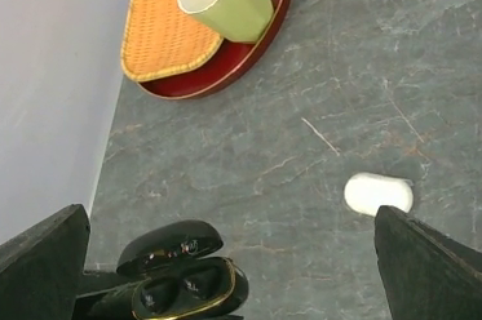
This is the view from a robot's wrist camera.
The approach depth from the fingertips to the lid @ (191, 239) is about 4 cm.
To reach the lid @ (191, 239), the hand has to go left.
